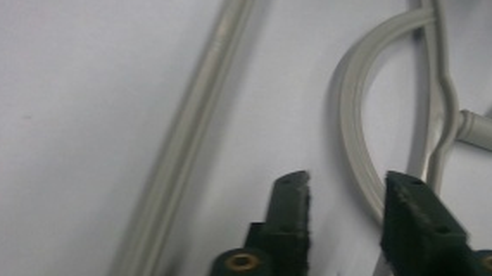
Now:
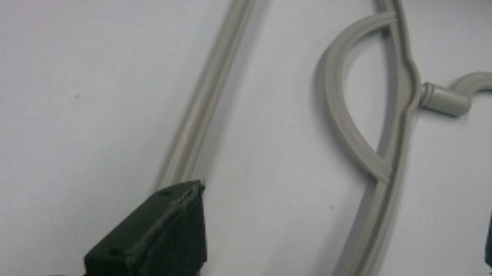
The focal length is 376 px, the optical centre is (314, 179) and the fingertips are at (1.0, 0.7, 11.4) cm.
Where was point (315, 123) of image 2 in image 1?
[324, 159]
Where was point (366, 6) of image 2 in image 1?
out of view
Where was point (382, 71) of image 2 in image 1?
[411, 87]
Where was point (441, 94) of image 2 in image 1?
[482, 126]
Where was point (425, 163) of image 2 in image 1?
[455, 212]
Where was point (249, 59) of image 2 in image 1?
[249, 69]
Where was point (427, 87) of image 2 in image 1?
[466, 116]
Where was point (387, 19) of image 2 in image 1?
[422, 19]
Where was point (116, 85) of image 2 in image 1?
[80, 102]
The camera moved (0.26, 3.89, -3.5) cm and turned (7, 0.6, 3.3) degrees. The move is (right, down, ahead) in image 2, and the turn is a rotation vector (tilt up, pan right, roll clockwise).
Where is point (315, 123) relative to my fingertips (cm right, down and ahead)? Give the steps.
Same point in image 1: (324, 159)
Lens distortion: small
With the camera's turn undone = (324, 159) rotated by (-7, -0.6, -3.3) degrees = (320, 205)
Parallax in y = 205 - 123 = 82 px
Pixels from centre = 205 - 179 = 26 px
Depth = (focal length × move down - pixels from centre × move ahead) / parallax = (376 × 3.89 - 26 × (-3.5)) / 82 = (1462.64 - (-91)) / 82 = 1553.64 / 82 = 18.9 cm
Right of the camera = (x - centre x) × depth / focal length = (315 - 314) × 18.9 / 376 = 0.1 cm
Down from the camera = (y - centre y) × depth / focal length = (123 - 179) × 18.9 / 376 = -2.8 cm
Offset = (right, down, depth) - fingertips = (0.1, -2.8, 18.9) - (1.0, 0.7, 11.4) = (-0.9, -3.5, 7.5) cm
Between the fingers? no
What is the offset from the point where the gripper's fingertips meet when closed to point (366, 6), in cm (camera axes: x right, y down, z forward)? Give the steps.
Same point in image 1: out of view, so can't triangulate
Estimated depth ≈ 24.7 cm
Right of the camera ≈ 3.5 cm
Down from the camera ≈ -11.5 cm
Offset = (right, down, depth) - fingertips = (3.5, -11.5, 24.7) - (1.0, 0.7, 11.4) = (2.5, -12.2, 13.3) cm
Between the fingers? no
